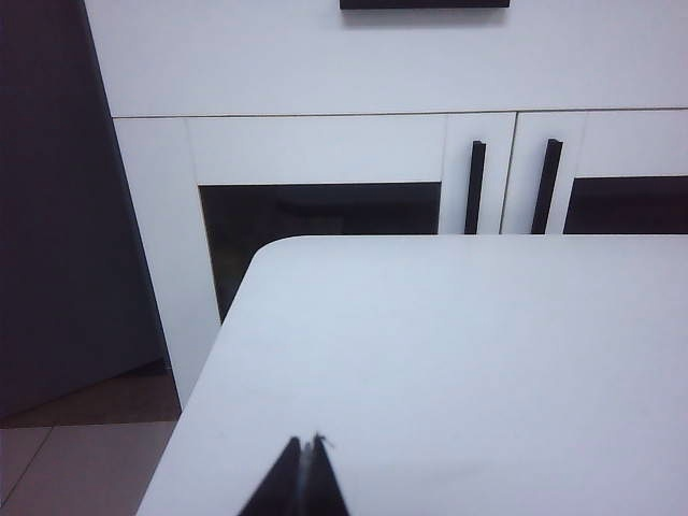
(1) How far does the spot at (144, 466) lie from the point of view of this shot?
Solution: ~44.3 inches
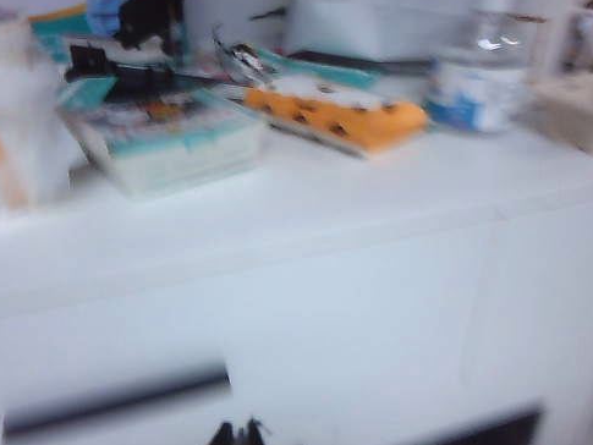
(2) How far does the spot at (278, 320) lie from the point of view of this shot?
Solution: ~15.9 inches
